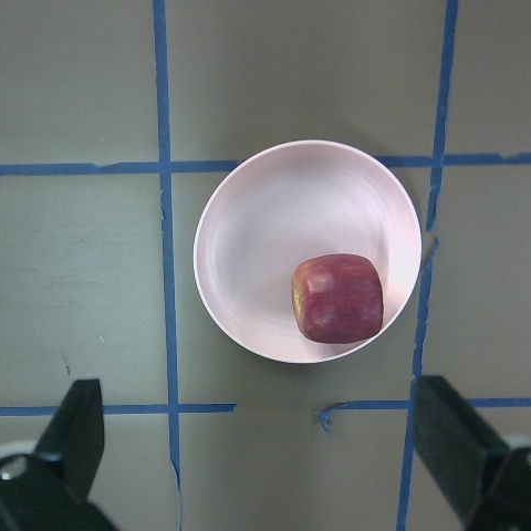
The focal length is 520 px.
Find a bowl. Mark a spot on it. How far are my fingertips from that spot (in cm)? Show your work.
Where the fingertips would meet: at (256, 389), depth ≈ 15.9 cm
Bowl: at (304, 199), depth ≈ 45.6 cm
Forward = object depth - fingertip depth = 45.6 - 15.9 = 29.7 cm
Right of the fingertips ≈ 6.4 cm
Down from the fingertips ≈ -9.5 cm
Straight-line distance = sqrt(forward^2 + right^2 + down^2) = sqrt(29.7^2 + 6.4^2 + (-9.5)^2) = 31.8 cm
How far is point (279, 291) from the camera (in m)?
0.477
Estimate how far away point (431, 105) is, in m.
0.440
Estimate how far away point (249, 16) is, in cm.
42.1
